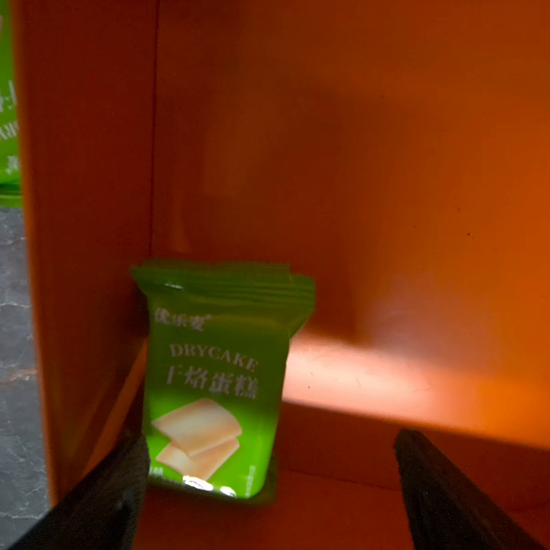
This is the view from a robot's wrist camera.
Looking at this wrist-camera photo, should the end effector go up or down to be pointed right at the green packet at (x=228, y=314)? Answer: Up
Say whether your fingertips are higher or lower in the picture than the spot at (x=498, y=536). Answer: Higher
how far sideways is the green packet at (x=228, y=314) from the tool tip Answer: Left: 1.3 cm
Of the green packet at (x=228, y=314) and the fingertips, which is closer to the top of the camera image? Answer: The green packet at (x=228, y=314)
